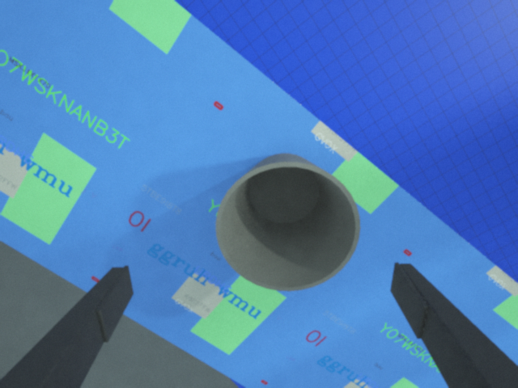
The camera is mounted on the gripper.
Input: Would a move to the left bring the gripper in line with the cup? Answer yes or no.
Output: no
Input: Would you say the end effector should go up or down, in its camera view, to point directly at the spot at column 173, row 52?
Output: up
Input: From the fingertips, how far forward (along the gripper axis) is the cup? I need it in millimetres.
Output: 155
